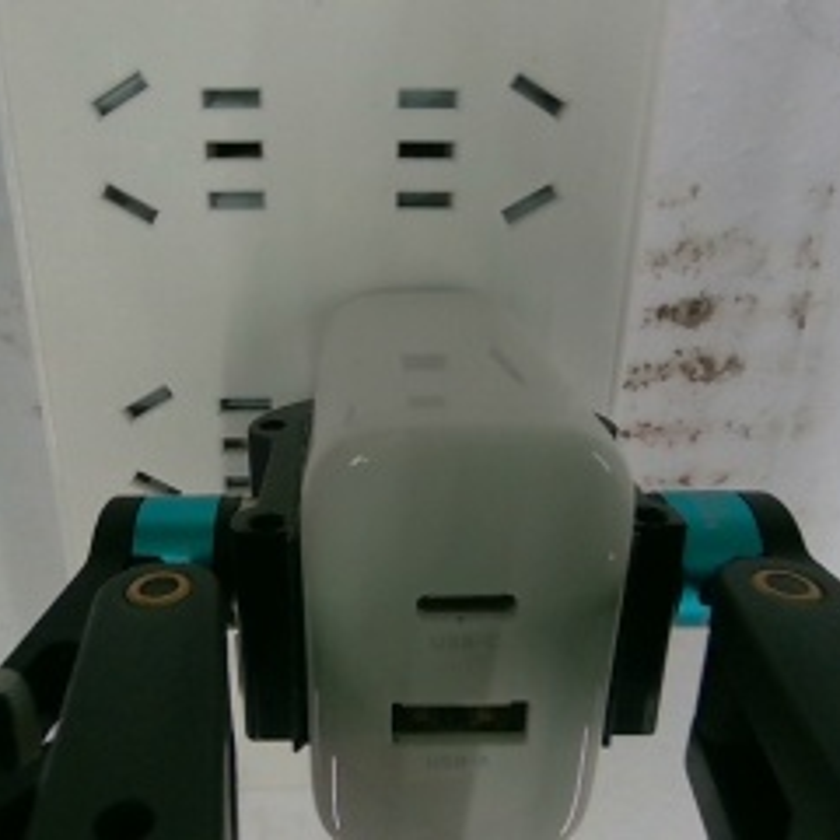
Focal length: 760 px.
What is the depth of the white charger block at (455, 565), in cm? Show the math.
Physical size ~ 3.0 cm
Edges: (302, 565), (624, 565)
Size in pixels = 624 - 302 = 322 px
Depth = focal length * physical size / size in pixels = 760 * 3.0 / 322 = 7.1 cm
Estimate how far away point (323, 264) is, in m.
0.105
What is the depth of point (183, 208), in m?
0.102
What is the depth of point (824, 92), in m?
0.125
